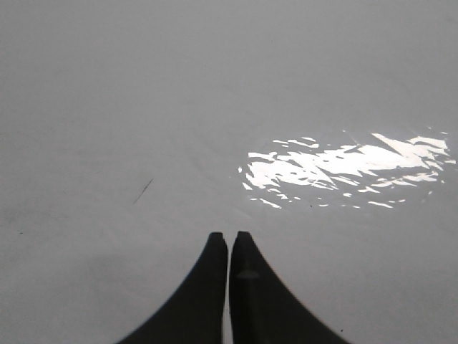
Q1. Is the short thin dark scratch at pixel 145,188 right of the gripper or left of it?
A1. Left.

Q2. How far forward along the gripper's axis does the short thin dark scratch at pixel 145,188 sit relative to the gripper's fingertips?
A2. 8.2 cm.

